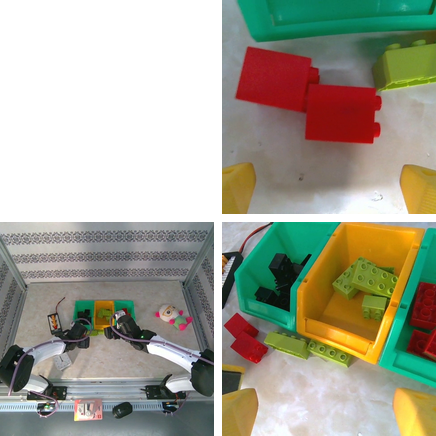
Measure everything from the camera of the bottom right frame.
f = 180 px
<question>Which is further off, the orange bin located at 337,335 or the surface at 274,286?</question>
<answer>The surface at 274,286</answer>
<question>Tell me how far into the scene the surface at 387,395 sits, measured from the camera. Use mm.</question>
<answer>Roughly 226 mm</answer>
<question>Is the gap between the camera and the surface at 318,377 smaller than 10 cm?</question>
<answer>No</answer>
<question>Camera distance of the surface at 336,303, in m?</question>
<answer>Roughly 0.295 m</answer>
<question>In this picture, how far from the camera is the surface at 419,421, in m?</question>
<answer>Roughly 0.071 m</answer>
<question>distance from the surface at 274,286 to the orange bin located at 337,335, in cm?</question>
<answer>Roughly 18.6 cm</answer>
